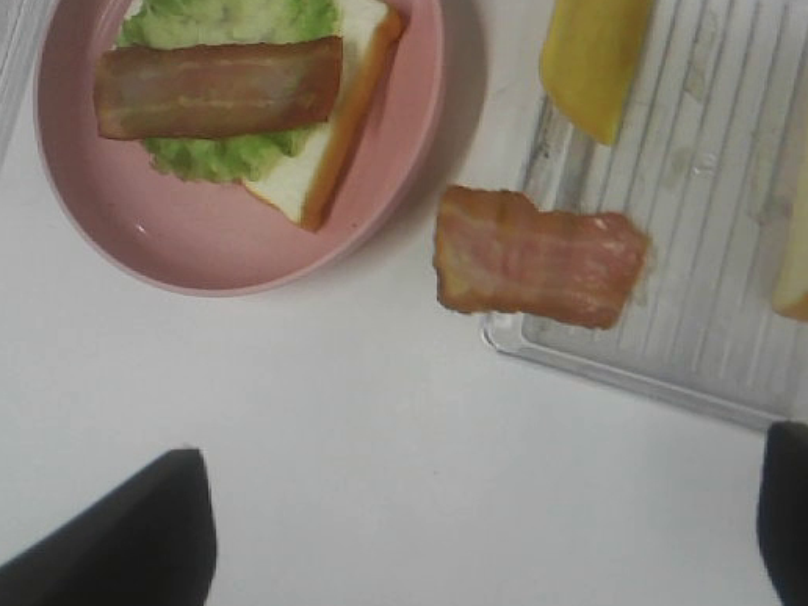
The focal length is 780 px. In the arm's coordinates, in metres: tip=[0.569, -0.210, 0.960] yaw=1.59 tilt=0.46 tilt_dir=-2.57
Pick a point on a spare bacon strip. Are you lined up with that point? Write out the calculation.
Spare bacon strip: at (537, 259)
Where the gripper would land: (589, 375)
Error right in the picture ≈ -0.018 m
Error up in the picture ≈ 0.047 m
Picture right, in the arm's axes = (cos(yaw), sin(yaw)) = (cos(1.59), sin(1.59)) = (-0.019, 1.000)
Picture up, in the arm's axes = (-sin(yaw), cos(yaw)) = (-1.000, -0.019)
Move = error right × picture right + error up × picture up = -0.018 × (-0.019, 1.000) + 0.047 × (-1.000, -0.019) = (-0.047, -0.019) m
Target = tip + move = (0.569, -0.210) + (-0.047, -0.019) = (0.522, -0.229) m
Length of the move = √((-0.047)² + (-0.019)²) = 0.051 m
Lined up (within 0.02 m)? 0.051 ≥ 0.02, so no
